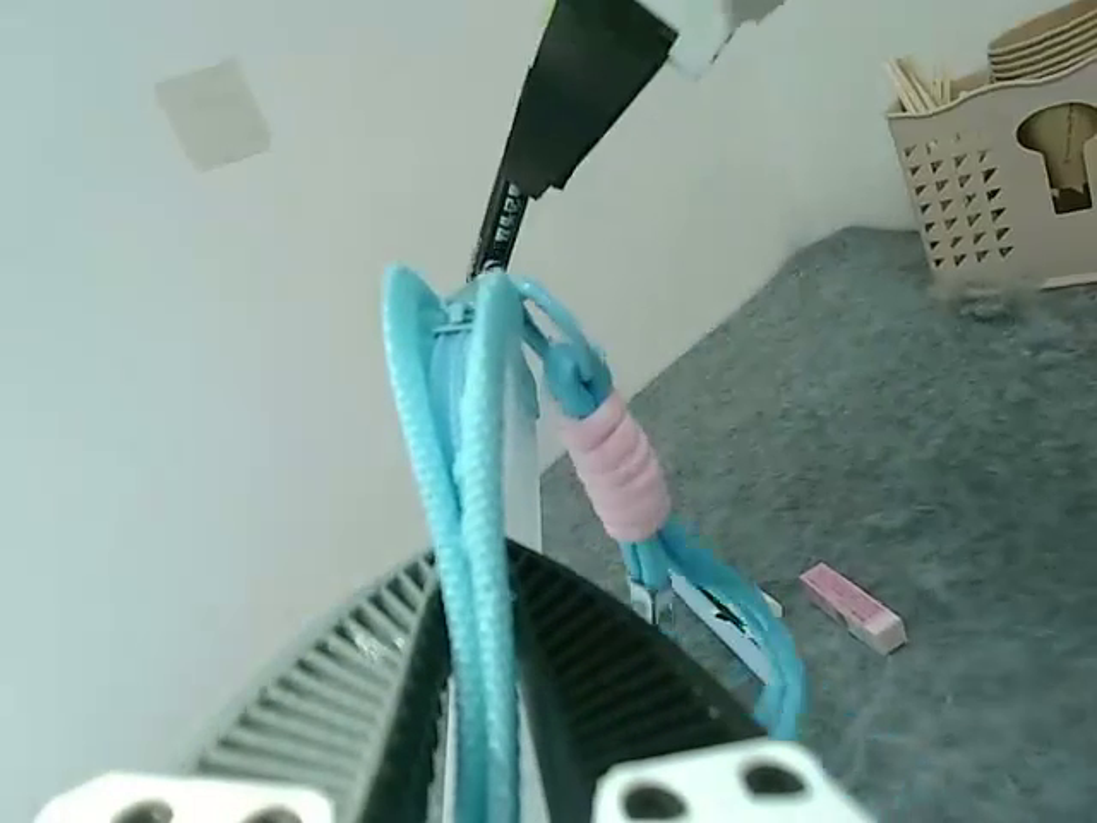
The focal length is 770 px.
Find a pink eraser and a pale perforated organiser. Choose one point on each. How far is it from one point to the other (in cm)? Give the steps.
Pink eraser: at (852, 606), depth ≈ 37.8 cm
Pale perforated organiser: at (1005, 153), depth ≈ 52.4 cm
Offset in the image plane ≈ 31.4 cm
Depth offset = 52.4 - 37.8 = 14.6 cm
Total distance = √(offset in the image plane² + depth offset²) = √(31.4² + 14.6²) = 34.6 cm
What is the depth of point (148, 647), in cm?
51.0
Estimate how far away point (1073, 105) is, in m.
0.475
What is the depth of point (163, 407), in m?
0.500
